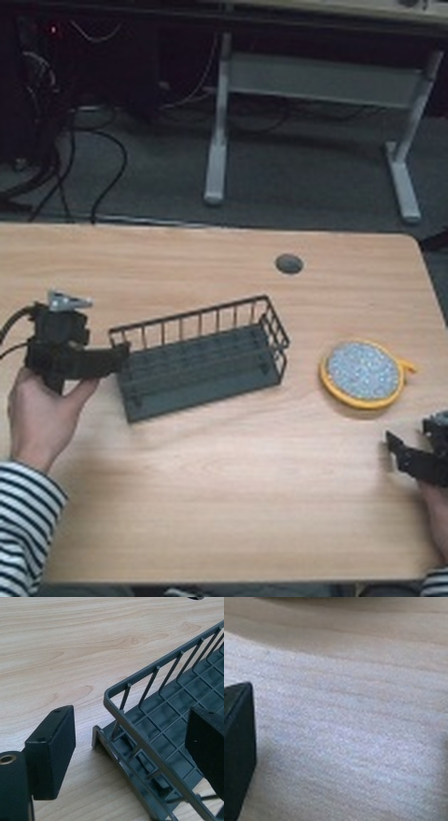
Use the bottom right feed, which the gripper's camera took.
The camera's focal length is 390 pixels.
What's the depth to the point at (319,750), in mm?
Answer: The depth is 108 millimeters.
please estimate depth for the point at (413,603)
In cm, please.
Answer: It's roughly 13.3 centimeters from the lens.
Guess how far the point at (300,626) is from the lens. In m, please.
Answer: About 0.128 meters from the camera.
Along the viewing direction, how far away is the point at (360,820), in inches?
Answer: The depth is 3.9 inches.
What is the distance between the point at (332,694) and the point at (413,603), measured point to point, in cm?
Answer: Approximately 4.6 centimeters.
